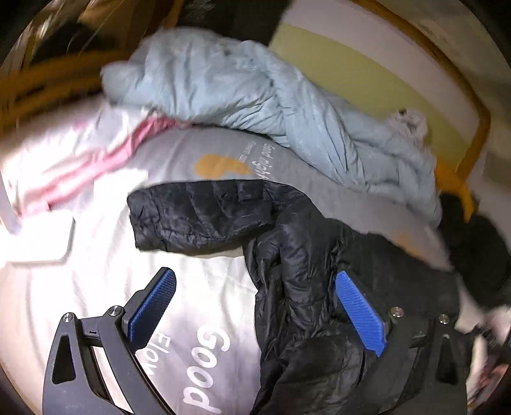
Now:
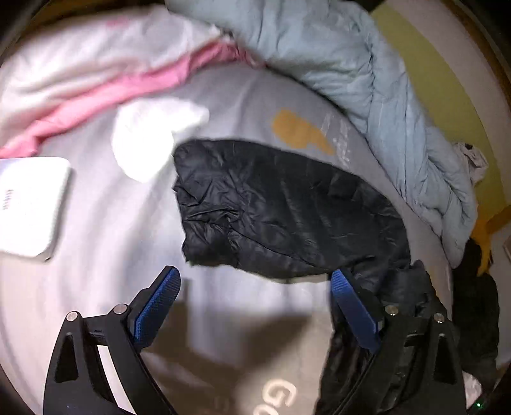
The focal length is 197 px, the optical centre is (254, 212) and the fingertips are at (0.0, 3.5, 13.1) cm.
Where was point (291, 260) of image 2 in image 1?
[194, 237]
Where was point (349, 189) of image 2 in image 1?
[257, 192]
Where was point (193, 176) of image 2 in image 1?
[135, 207]
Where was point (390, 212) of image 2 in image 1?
[294, 194]
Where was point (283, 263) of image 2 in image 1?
[188, 239]
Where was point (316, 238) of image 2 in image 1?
[213, 223]
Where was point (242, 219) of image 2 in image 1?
[160, 220]
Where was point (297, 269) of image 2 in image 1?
[200, 242]
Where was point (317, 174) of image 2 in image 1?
[223, 189]
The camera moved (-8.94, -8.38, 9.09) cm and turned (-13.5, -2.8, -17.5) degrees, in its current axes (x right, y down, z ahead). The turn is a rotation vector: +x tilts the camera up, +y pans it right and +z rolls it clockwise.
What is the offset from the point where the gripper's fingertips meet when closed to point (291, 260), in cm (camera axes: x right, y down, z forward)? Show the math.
Same point in image 1: (194, 237)
Lens distortion: small
Corrected for the turn = (194, 237) rotated by (13.5, 2.8, 17.5) degrees = (206, 173)
Parallax in y = 173 − 260 = -87 px
Pixels from centre = 173 − 212 = -39 px
Depth = (focal length × move down − pixels from centre × move ahead) ÷ parallax = (197 × (-8.38) − (-39) × 9.09) ÷ (-87) = (-1650.86 − (-354.51)) ÷ (-87) = -1296.35 ÷ (-87) = 14.9 cm
Right of the camera = (x − centre x) × depth ÷ focal length = (291 − 254) × 14.9 ÷ 197 = 2.8 cm
Down from the camera = (y − centre y) × depth ÷ focal length = (260 − 212) × 14.9 ÷ 197 = 3.6 cm
From the fingertips = (right, down, depth) − fingertips = (2.8, 3.6, 14.9) − (0.0, 3.5, 13.1) = (2.8, 0.1, 1.8) cm
Between the fingers? no
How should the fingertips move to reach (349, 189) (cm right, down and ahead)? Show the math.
Same point in image 1: (257, 192)
Lens distortion: too large to triangulate
Depth ≈ 24.3 cm
Right of the camera ≈ 12.9 cm
Down from the camera ≈ -3.1 cm
From the fingertips = (right, down, depth) − fingertips = (12.9, -3.1, 24.3) − (0.0, 3.5, 13.1) = (12.9, -6.6, 11.2) cm
Between the fingers? no
